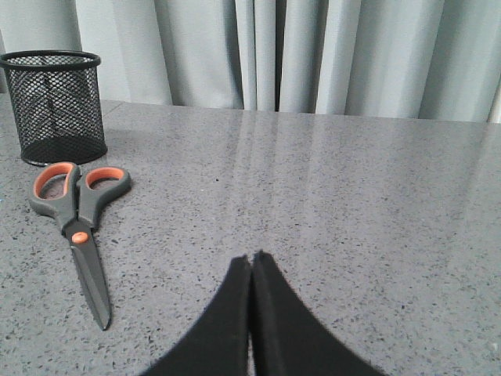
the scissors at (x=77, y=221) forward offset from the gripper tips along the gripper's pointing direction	0.154 meters
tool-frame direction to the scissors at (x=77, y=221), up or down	down
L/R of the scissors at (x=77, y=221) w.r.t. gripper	left
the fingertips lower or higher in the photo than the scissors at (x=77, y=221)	lower
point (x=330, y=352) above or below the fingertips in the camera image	below
